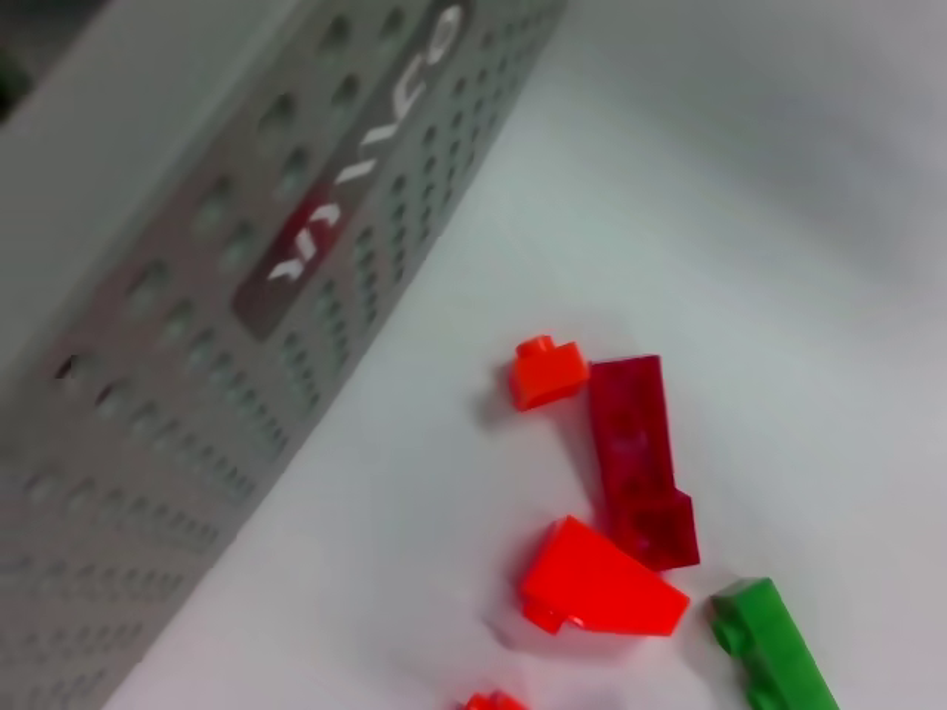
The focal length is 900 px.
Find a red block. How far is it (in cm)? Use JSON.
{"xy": [595, 579], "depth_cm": 19.2}
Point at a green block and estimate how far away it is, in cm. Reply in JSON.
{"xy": [770, 651], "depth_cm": 18.7}
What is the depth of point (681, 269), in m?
0.224
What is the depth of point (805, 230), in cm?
22.9
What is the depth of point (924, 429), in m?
0.220
